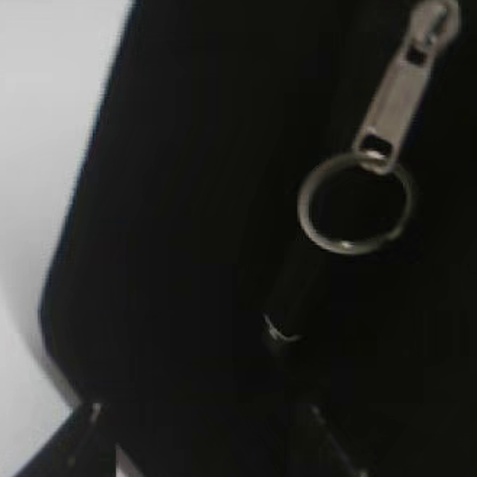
Q1. How far does the hand have to reach forward to get level with the zipper located at (397,100)?
A1. 3.7 cm

